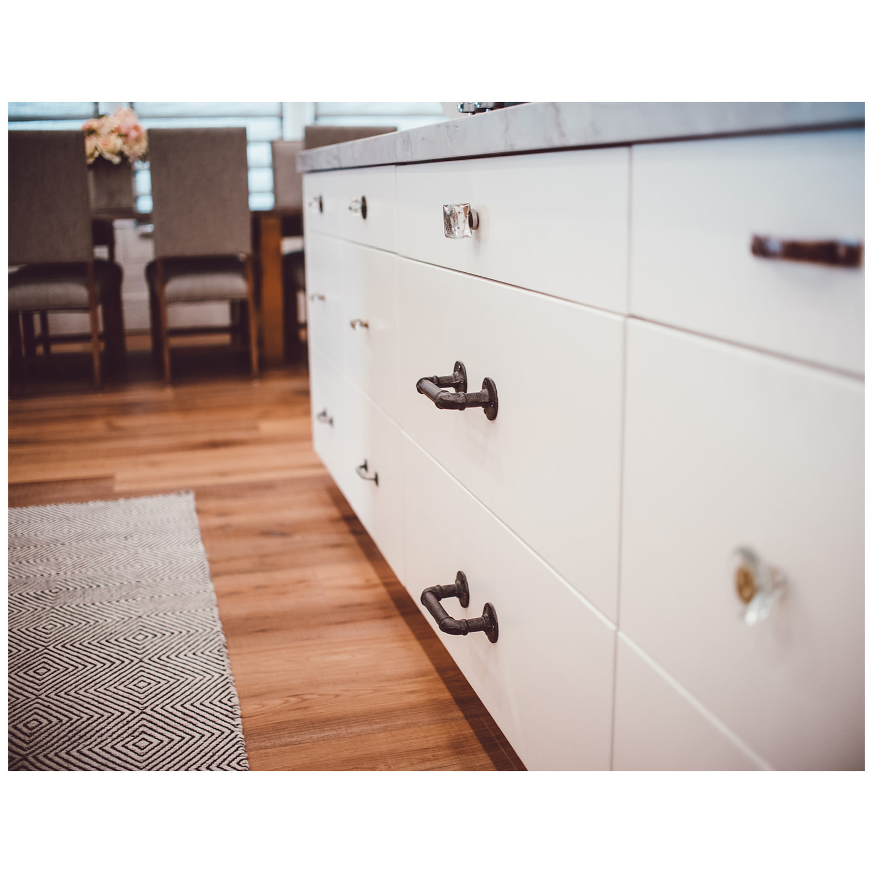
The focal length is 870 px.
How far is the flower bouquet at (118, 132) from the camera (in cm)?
383.2
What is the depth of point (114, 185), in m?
4.004
